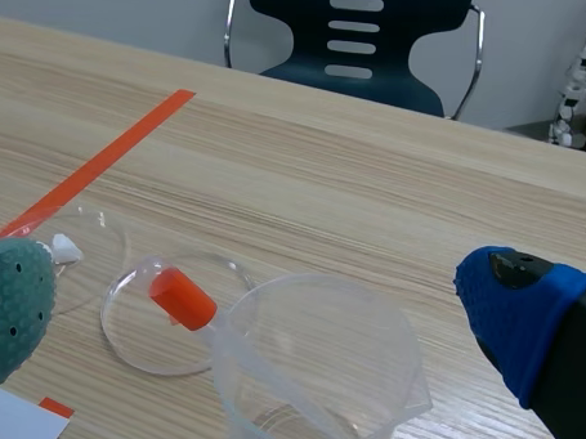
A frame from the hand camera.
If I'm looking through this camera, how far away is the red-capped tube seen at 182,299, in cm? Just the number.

16.2

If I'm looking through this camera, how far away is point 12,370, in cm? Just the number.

9.8

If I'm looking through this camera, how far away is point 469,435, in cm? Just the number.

25.4

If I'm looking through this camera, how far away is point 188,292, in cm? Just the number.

16.2

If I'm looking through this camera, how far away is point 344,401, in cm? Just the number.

26.0

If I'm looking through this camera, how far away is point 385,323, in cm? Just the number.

19.7

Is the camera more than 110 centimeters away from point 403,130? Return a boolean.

false

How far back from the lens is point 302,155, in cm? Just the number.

43.8

